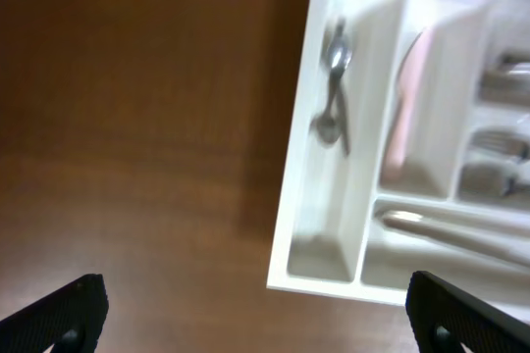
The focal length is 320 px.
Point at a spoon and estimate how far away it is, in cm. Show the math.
Pixel: (338, 55)
Opposite edges: (330, 144), (333, 33)
Span in the image = √((333 − 330)² + (144 − 33)²) = 111 px
Actual span ≈ 12.1 cm
Depth = focal length × actual span ÷ span in the image = 320 × 12.1 ÷ 111 = 34.9 cm
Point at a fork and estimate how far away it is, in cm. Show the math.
Pixel: (509, 143)
Opposite edges: (519, 162), (527, 137)
Span in the image = √((527 − 519)² + (162 − 137)²) = 26 px
Actual span ≈ 2.9 cm
Depth = focal length × actual span ÷ span in the image = 320 × 2.9 ÷ 26 = 35.7 cm
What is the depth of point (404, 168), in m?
0.363
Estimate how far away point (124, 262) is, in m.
0.378
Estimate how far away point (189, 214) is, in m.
0.372
